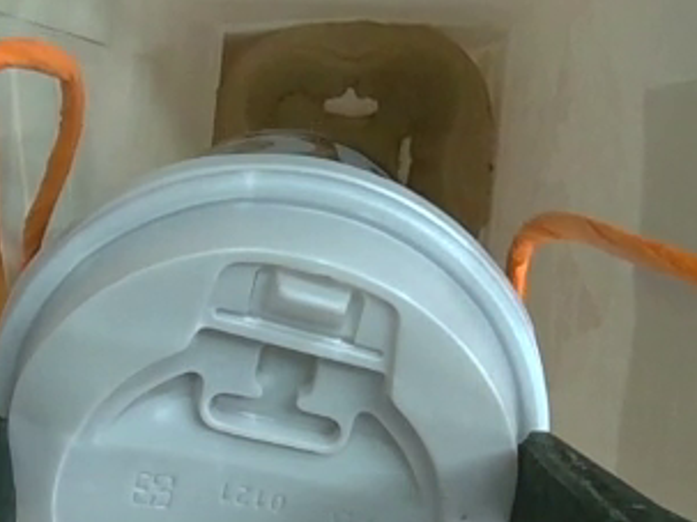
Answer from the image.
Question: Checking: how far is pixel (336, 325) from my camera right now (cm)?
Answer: About 13.1 cm.

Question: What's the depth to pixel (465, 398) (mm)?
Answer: 134 mm.

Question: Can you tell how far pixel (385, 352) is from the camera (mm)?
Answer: Pixel (385, 352) sits about 132 mm away.

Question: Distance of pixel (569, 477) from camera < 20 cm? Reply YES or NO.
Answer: YES

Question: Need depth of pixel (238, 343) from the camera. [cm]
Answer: I'd say 13.2 cm.

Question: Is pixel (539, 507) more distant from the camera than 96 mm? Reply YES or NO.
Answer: YES

